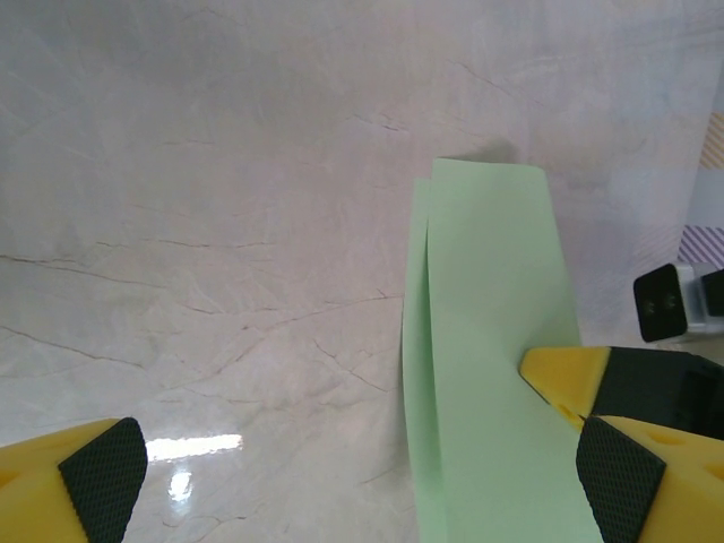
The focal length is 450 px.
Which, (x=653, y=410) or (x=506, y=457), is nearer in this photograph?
(x=653, y=410)

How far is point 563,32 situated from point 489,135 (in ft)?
0.37

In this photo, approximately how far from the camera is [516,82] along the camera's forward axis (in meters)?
0.27

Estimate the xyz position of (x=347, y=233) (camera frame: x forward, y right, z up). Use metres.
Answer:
(0.197, -0.003, 0.017)

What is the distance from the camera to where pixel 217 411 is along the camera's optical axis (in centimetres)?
16.7

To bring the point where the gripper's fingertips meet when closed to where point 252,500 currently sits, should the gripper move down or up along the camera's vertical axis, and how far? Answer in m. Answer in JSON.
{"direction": "down", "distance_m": 0.060}

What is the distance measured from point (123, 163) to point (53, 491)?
0.10 meters

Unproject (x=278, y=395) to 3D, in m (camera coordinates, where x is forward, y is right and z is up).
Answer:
(0.186, -0.032, -0.051)

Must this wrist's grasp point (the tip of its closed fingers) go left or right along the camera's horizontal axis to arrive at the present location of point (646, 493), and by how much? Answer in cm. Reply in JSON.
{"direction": "right", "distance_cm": 4.7}

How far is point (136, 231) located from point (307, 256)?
0.07 m

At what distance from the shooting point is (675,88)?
0.49 meters

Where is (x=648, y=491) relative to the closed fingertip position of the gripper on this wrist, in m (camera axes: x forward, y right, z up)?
(-0.021, 0.047, 0.000)

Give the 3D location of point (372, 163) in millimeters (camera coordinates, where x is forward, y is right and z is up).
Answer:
(200, 8, 49)

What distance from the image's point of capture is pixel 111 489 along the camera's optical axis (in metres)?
0.08

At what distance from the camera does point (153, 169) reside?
13.8cm

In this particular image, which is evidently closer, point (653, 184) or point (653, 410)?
point (653, 410)

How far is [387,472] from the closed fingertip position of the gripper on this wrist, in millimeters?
170

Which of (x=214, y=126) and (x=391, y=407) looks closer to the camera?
(x=214, y=126)

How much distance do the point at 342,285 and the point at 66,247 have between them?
4.22 inches

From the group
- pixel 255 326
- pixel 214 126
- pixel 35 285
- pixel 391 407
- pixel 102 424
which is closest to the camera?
pixel 102 424

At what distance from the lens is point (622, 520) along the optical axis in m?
0.08

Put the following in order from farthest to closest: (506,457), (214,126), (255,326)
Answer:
(506,457)
(255,326)
(214,126)

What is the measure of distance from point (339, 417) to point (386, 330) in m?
0.05

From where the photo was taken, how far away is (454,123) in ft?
0.77

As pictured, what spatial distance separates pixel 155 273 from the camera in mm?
144

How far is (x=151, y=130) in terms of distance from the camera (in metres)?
0.14

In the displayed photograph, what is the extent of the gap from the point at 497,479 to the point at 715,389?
10.8 cm
